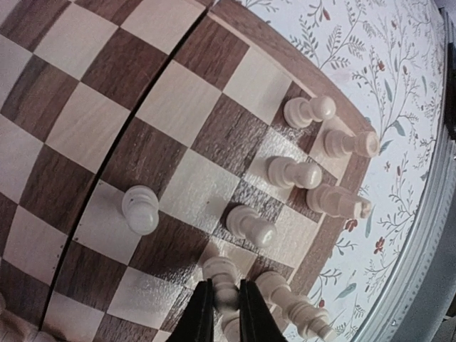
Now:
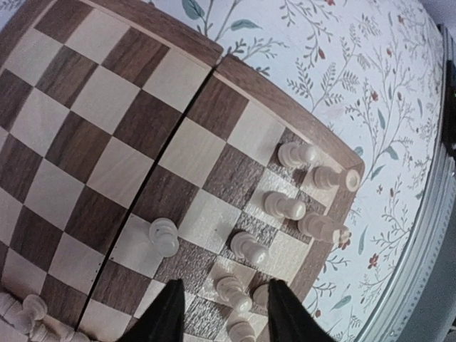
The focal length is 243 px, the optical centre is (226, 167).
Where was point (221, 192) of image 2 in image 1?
[215, 153]
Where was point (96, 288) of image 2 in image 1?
[59, 278]
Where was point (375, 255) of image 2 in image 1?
[382, 239]
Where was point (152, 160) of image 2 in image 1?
[128, 111]
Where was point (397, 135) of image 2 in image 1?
[403, 110]
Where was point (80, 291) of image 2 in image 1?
[41, 280]
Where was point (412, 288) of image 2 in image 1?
[415, 276]
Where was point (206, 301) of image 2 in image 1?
hidden
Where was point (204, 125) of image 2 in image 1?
[194, 70]
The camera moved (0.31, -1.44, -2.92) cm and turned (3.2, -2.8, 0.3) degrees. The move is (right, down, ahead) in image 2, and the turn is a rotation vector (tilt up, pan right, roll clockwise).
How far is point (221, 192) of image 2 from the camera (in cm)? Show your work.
Match in image 1: (215, 153)
Lens distortion: small
Without the rotation = (215, 153) rotated by (-3.2, 2.8, -0.3) degrees = (227, 167)
Parallax in y = 167 - 192 = -25 px
Pixels from centre = 167 - 167 = 0 px
Depth = (focal length · move down - pixels from centre · move ahead) / parallax = (243 · (-1.44) - 0 · (-2.92)) / (-25) = (-349.92 - 0) / (-25) = -349.92 / (-25) = 14.0 cm
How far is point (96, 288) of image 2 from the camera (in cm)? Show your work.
Match in image 1: (59, 278)
Lens distortion: too large to triangulate
Estimated depth ≈ 11.7 cm
